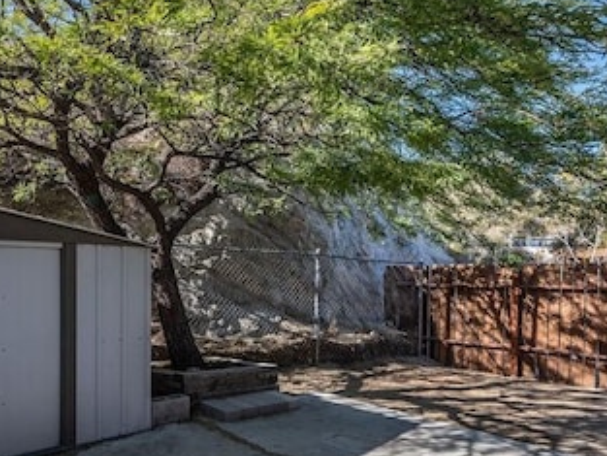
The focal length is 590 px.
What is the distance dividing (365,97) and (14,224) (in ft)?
10.0

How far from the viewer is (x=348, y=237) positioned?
14.9 m

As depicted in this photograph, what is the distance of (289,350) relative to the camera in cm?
998

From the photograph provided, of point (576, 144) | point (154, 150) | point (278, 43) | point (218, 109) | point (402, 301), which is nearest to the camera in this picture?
point (278, 43)

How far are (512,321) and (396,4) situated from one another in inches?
293

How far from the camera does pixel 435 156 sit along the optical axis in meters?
5.25

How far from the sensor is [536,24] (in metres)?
4.89

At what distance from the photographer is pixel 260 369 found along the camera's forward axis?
7.10m

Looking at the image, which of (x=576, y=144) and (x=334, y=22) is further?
(x=576, y=144)

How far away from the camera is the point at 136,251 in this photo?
568 centimetres

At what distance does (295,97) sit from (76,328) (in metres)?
2.82

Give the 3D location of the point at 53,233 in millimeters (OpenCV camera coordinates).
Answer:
(-2245, 50, 4976)

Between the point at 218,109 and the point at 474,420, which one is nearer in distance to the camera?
the point at 218,109

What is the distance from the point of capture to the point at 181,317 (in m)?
6.99

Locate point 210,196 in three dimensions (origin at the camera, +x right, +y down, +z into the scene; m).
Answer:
(-1.16, -0.37, 7.11)

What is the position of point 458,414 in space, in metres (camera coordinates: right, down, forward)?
(1.80, 2.23, 7.15)

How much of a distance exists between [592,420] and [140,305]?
17.6ft

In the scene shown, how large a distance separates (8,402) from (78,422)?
27.8 inches

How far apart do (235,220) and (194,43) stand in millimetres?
6999

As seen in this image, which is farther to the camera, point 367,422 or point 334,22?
point 367,422

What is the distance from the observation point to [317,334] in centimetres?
1025

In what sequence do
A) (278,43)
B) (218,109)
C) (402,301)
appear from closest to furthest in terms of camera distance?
(278,43) < (218,109) < (402,301)

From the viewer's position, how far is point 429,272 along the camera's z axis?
1195cm
